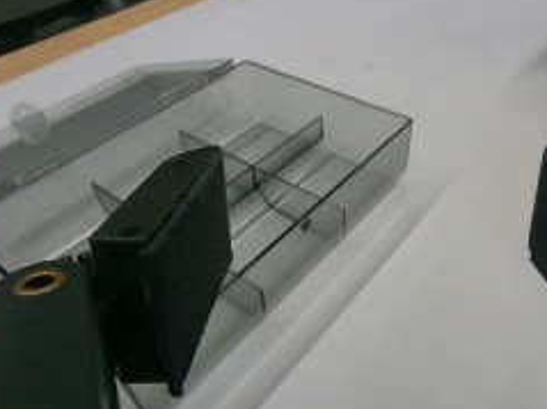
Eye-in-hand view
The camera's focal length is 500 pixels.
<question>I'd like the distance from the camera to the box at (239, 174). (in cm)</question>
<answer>About 28.3 centimetres</answer>
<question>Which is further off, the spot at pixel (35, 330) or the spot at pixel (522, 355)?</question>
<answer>The spot at pixel (522, 355)</answer>
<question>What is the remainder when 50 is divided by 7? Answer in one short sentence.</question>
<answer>The remainder is 1.</answer>
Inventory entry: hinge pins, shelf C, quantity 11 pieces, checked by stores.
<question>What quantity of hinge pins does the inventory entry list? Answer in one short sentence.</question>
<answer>The entry lists 11 pieces.</answer>
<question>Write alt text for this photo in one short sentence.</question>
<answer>A clear plastic compartment box sits open on a white surface behind a black gripper finger.</answer>
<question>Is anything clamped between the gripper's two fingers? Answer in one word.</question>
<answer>No</answer>
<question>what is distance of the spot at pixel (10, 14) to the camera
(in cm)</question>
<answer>About 171.1 centimetres</answer>
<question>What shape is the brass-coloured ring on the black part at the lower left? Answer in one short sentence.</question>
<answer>The ring is round.</answer>
